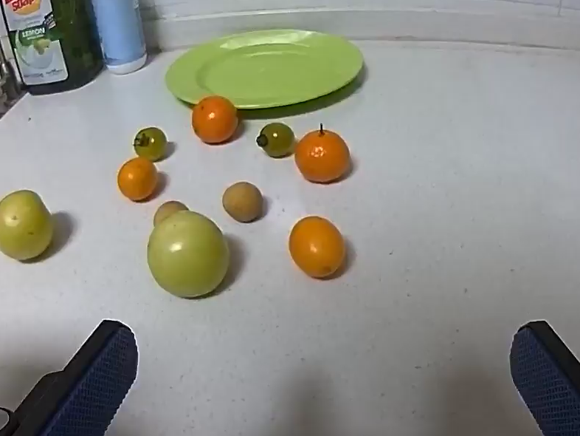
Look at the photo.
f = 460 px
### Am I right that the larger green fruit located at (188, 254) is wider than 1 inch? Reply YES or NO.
YES

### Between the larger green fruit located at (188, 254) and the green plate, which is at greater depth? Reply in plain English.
The green plate lies farther out.

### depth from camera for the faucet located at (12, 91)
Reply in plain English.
It's about 21.2 inches away.

